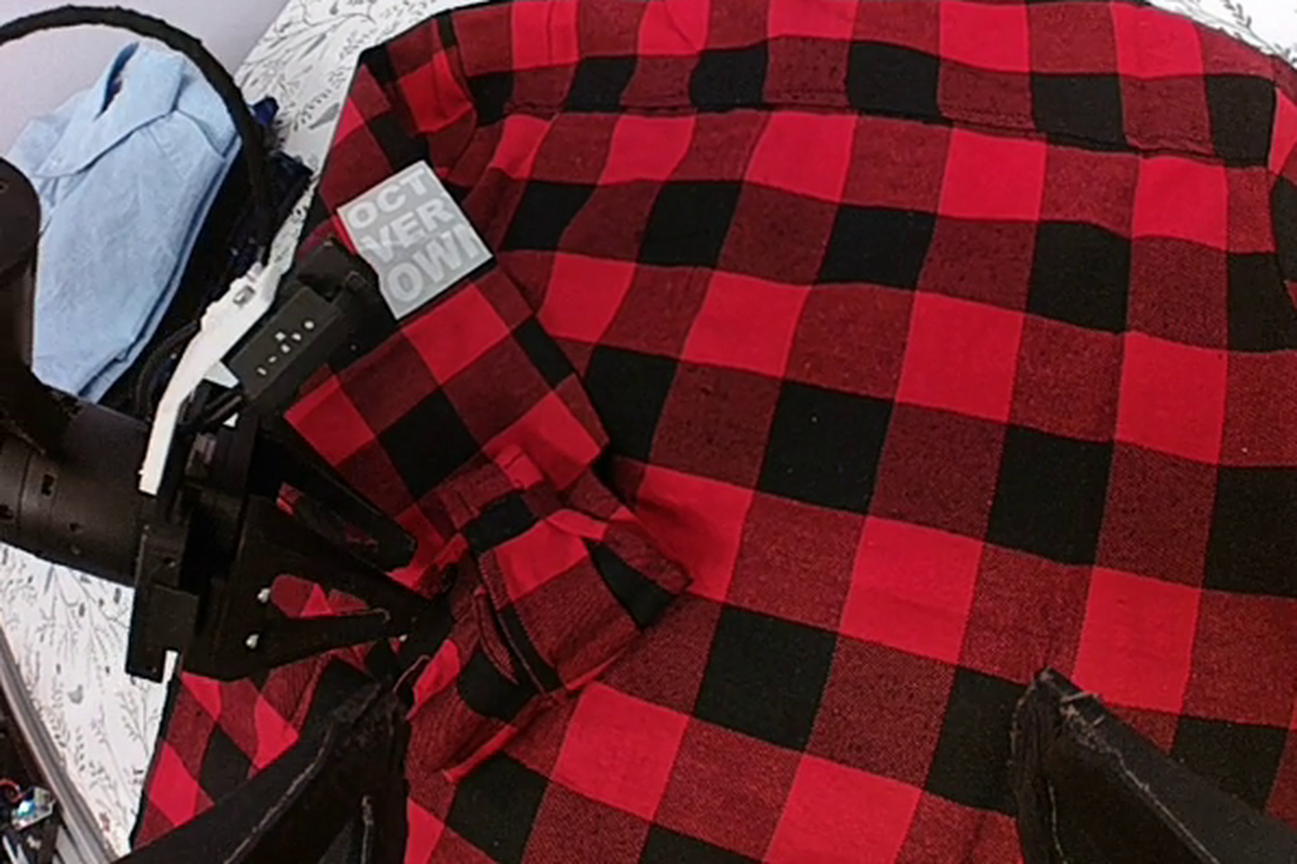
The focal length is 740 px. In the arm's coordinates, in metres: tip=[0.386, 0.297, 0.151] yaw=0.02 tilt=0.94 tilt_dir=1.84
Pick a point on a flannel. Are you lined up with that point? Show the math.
Flannel: pixel (921, 344)
Spot straight below the gripper: (855, 697)
Error right in the image ≈ 0.034 m
Error up in the image ≈ 0.114 m
Image right, in the arm's axes = (cos(yaw), sin(yaw)) = (cos(0.02), sin(0.02)) = (1.000, 0.020)
Image up, in the arm's axes = (-sin(yaw), cos(yaw)) = (-0.020, 1.000)
Move = error right × image right + error up × image up = 0.034 × (1.000, 0.020) + 0.114 × (-0.020, 1.000) = (0.032, 0.115) m
Target = tip + move = (0.386, 0.297) + (0.032, 0.115) = (0.418, 0.412) m
Length of the move = √(0.032² + 0.115²) = 0.119 m
Lined up (within 0.02 m)? 0.119 ≥ 0.02, so no
